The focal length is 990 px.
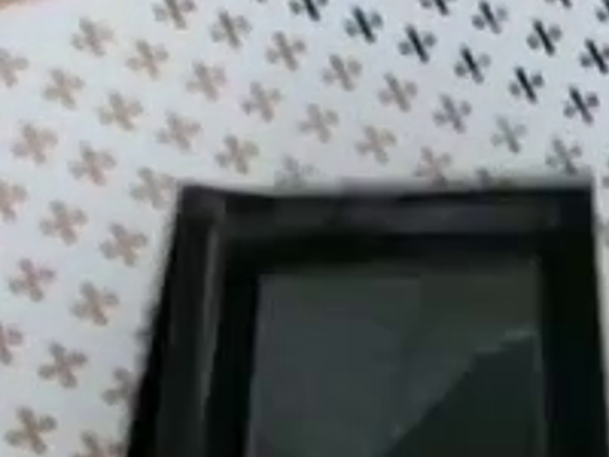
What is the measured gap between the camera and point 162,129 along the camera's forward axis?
0.181 meters

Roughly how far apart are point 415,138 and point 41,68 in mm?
68

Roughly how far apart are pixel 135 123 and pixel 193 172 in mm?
14

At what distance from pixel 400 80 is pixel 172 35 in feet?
0.140

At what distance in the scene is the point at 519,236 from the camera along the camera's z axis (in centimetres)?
15.0

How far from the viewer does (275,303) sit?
0.150 m

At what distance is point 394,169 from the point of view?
177 mm

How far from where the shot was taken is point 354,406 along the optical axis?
0.143 metres

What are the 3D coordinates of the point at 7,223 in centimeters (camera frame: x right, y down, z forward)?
(-4.8, -0.1, 17.6)

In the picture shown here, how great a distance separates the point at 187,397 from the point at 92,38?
74mm

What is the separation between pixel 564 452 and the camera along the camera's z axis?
0.136 m

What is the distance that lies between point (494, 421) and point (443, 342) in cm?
6.6

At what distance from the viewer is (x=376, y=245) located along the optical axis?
152 millimetres

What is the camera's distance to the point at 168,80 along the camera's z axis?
0.601ft

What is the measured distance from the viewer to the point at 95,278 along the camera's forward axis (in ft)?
0.567

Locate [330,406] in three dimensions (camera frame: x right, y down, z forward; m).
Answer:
(0.004, 0.025, 0.144)

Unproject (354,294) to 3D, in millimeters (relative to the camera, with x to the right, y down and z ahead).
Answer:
(8, 10, 149)
